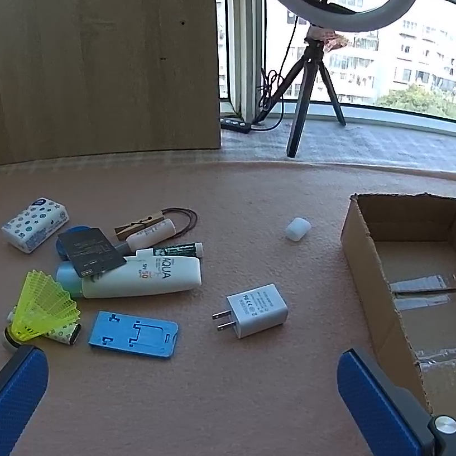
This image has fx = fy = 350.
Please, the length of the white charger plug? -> At its longest, the white charger plug measures roughly 65mm.
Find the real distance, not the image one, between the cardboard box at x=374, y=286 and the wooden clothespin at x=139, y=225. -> As the crow flies, the cardboard box to the wooden clothespin is 258mm.
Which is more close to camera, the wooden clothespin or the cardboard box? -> The nearer to the camera, of the wooden clothespin and the cardboard box, is the cardboard box.
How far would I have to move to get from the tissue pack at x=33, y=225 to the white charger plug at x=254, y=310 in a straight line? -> The white charger plug lies at a distance from the tissue pack of about 274mm.
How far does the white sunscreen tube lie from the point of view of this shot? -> Seen from the camera, the white sunscreen tube lies at a depth of 320mm.
